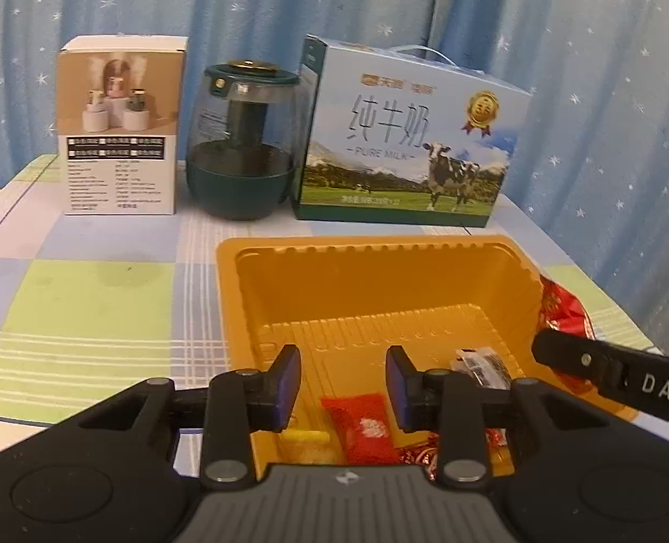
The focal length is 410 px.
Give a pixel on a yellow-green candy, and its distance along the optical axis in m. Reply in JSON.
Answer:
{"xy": [309, 442], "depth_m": 0.227}

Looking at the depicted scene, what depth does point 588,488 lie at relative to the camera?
4.9 centimetres

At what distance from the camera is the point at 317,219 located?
0.478 meters

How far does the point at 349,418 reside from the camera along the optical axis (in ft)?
0.782

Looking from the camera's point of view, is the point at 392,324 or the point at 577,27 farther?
the point at 577,27

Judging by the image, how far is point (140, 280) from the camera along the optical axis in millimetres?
333

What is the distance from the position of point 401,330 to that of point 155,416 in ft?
0.927

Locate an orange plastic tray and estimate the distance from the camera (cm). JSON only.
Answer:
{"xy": [357, 292], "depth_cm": 33.2}

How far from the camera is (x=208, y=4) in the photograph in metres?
0.568

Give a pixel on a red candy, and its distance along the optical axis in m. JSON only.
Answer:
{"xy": [365, 428], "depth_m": 0.233}

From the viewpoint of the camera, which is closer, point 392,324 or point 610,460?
point 610,460

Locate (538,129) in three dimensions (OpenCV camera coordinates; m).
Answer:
(0.380, -0.262, 0.657)

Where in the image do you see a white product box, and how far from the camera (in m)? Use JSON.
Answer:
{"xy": [120, 129], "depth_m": 0.353}

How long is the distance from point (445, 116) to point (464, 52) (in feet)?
0.973

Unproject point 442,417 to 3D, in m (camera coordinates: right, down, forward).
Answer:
(0.023, 0.031, 0.080)

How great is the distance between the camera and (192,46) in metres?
0.611

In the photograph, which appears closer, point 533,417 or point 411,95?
point 533,417

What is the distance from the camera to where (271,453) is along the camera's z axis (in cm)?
16.8

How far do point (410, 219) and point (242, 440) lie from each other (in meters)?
0.464

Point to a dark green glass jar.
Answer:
(242,142)

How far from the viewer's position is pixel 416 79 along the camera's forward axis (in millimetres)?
403

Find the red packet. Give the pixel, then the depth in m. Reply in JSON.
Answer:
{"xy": [564, 311], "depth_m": 0.189}

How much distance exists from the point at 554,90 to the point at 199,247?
0.653 meters
